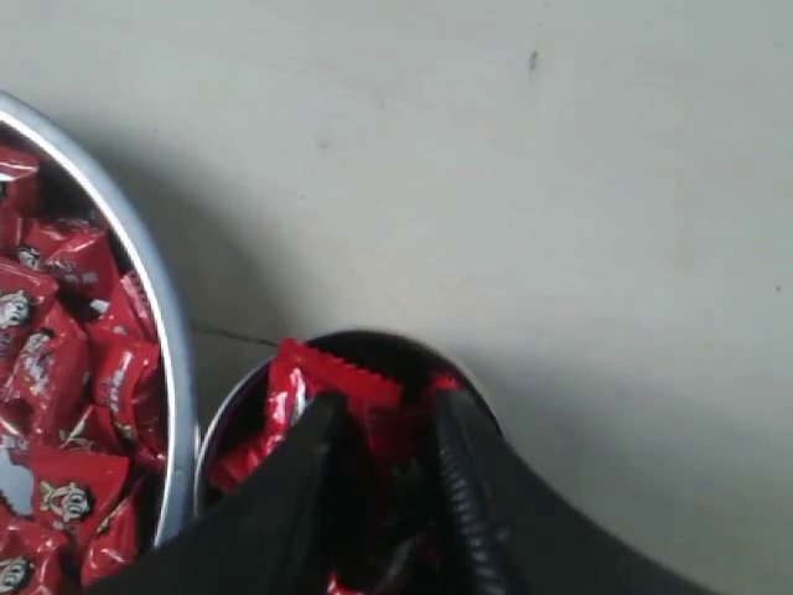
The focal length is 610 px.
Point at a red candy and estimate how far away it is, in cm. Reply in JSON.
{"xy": [78, 486], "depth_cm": 17.8}
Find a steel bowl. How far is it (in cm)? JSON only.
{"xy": [92, 186], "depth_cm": 17.8}
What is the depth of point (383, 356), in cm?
13.0
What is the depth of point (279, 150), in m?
0.22
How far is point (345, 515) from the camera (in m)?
0.10
